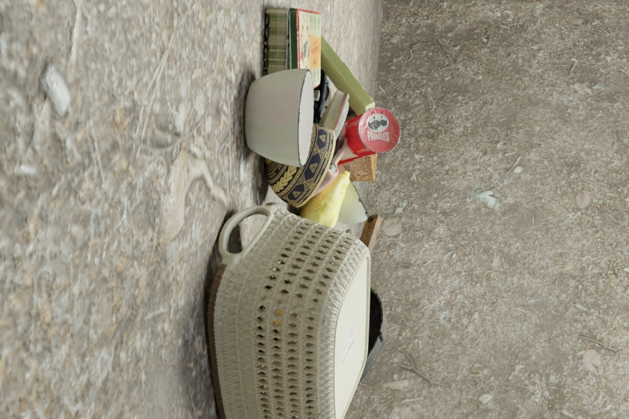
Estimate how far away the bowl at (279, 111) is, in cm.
80.5
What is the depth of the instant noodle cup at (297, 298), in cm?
95.8
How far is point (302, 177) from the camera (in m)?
0.865
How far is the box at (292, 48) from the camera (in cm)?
94.2
